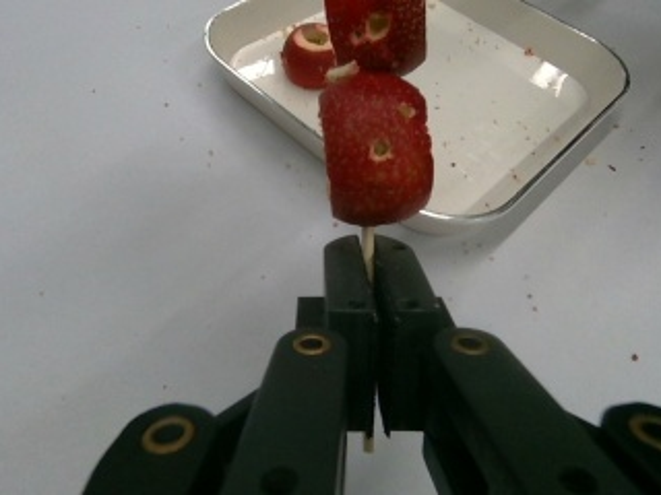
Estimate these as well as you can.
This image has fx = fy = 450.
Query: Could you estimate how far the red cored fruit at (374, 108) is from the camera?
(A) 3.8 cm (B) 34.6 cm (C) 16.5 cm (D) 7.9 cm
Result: D
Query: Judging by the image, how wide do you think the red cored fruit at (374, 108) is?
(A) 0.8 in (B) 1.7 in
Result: A
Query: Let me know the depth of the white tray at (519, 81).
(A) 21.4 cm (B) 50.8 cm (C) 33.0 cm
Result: A
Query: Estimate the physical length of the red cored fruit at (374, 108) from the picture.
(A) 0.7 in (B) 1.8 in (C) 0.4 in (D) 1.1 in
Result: D
